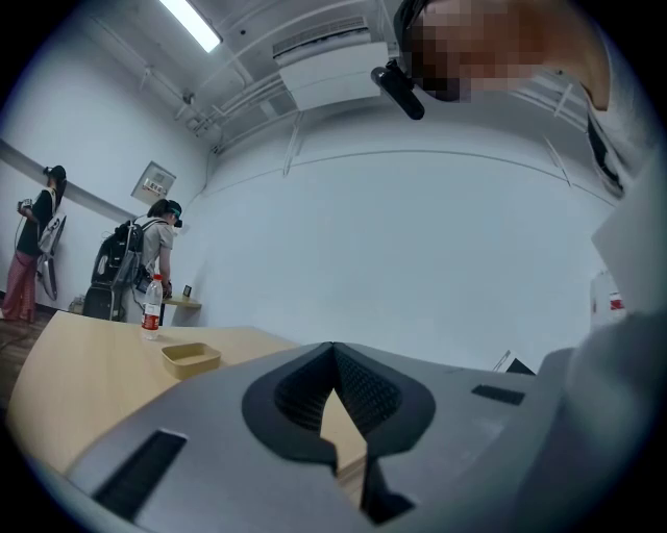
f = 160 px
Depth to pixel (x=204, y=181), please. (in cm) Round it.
198 centimeters
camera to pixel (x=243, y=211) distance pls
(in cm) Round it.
138 centimeters
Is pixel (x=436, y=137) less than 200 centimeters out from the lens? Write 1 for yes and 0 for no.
1
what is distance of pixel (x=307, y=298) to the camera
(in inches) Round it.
37 inches
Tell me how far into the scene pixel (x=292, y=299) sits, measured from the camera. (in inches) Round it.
38 inches
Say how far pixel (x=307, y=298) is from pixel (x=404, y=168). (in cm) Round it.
112 centimeters
